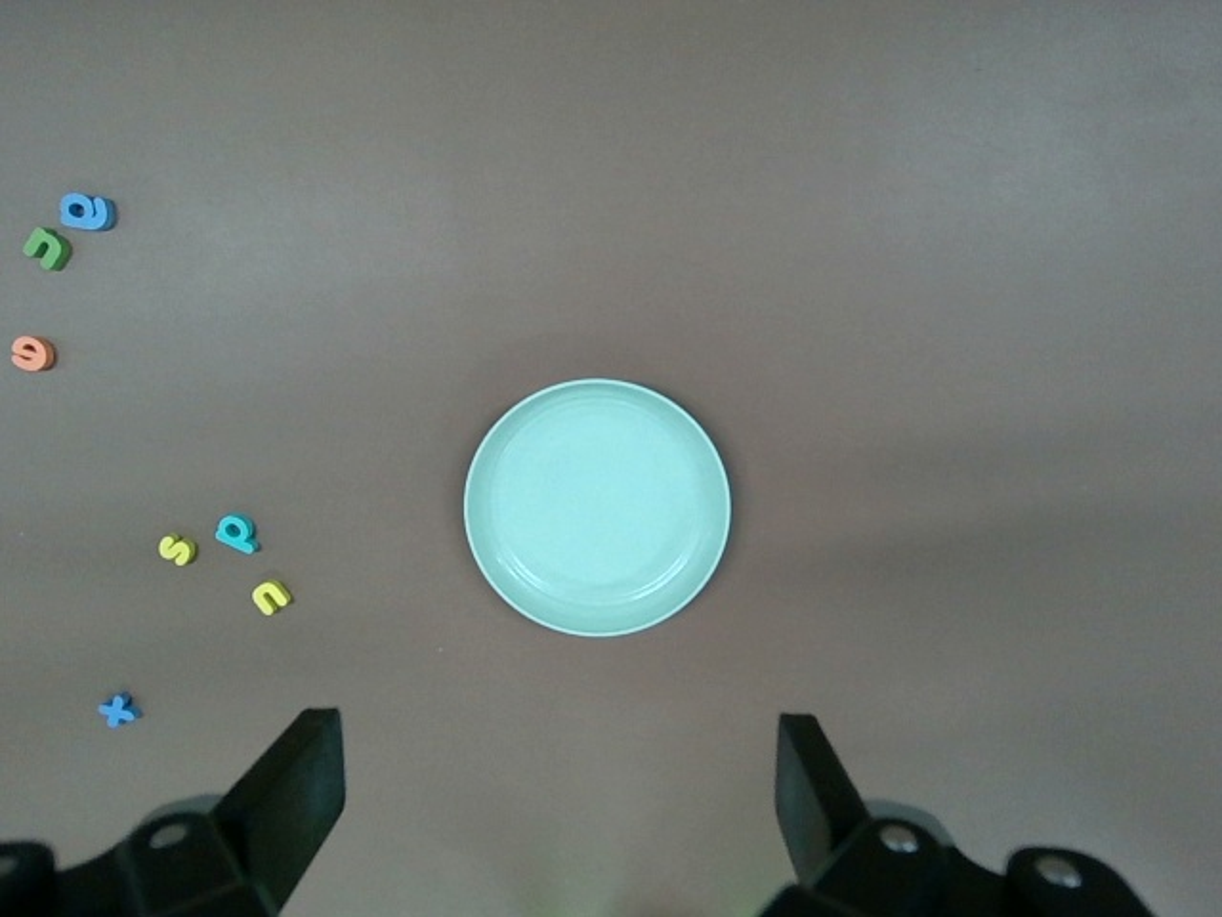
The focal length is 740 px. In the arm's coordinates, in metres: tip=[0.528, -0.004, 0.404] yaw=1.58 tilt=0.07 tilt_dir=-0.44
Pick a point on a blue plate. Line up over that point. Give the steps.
Blue plate: at (596, 505)
Spot straight below the gripper: (611, 447)
Error right in the image ≈ -0.011 m
Error up in the image ≈ -0.045 m
Image right, in the arm's axes = (cos(yaw), sin(yaw)) = (cos(1.58), sin(1.58)) = (-0.009, 1.000)
Image up, in the arm's axes = (-sin(yaw), cos(yaw)) = (-1.000, -0.009)
Move = error right × image right + error up × image up = -0.011 × (-0.009, 1.000) + (-0.045) × (-1.000, -0.009) = (0.045, -0.011) m
New position = tip + move = (0.528, -0.004) + (0.045, -0.011) = (0.573, -0.015) m
Distance to move = √(0.045² + (-0.011)²) = 0.046 m
Lined up already (within 0.02 m)? 0.046 ≥ 0.02, so no
